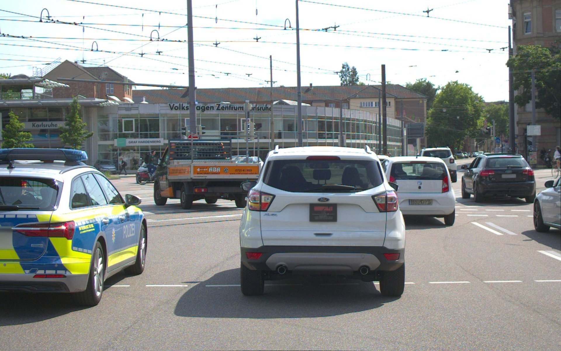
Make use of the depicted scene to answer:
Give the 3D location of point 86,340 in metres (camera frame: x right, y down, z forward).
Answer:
(-1.62, 1.41, 8.44)

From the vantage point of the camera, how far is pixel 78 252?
9.54 m

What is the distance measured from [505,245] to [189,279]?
7235 mm

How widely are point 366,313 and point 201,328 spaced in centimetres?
188

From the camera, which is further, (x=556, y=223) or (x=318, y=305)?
(x=556, y=223)

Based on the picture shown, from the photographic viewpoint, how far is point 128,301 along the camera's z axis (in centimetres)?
1077

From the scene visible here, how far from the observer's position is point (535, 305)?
10645 millimetres

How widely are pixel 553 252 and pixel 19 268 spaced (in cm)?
1007

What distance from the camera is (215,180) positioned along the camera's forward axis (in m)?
26.9

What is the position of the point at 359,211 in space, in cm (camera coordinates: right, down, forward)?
(82, 40, 1013)

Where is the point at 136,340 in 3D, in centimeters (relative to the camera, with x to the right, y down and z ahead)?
(-120, 142, 848)

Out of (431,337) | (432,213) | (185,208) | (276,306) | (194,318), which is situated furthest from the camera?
(185,208)

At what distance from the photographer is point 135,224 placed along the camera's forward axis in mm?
12029

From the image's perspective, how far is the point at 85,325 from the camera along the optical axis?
9.17 metres

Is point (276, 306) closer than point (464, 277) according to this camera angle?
Yes

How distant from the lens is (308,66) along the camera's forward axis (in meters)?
78.1

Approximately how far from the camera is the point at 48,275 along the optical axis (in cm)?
915

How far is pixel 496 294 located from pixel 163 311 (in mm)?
3924

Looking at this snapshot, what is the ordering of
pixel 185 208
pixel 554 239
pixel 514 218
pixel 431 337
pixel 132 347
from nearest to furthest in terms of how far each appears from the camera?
pixel 132 347
pixel 431 337
pixel 554 239
pixel 514 218
pixel 185 208

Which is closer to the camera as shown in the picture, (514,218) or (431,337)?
(431,337)

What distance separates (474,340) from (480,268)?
19.3ft

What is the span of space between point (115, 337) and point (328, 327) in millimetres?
1950

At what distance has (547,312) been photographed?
400 inches
